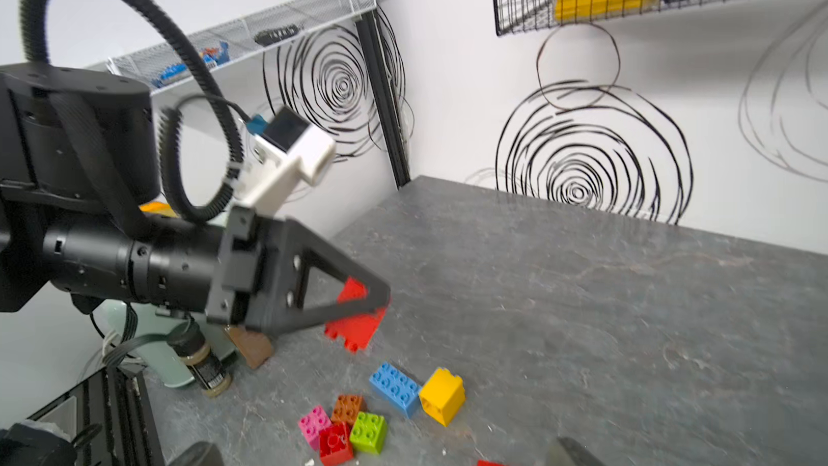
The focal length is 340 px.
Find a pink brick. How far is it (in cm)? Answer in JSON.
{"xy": [316, 420], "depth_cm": 39.2}
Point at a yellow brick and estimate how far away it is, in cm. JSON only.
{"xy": [442, 393], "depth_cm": 36.4}
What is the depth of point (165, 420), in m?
0.479
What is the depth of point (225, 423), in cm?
44.8
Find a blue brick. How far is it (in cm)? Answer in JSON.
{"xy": [398, 388], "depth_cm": 39.3}
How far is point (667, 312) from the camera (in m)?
0.399
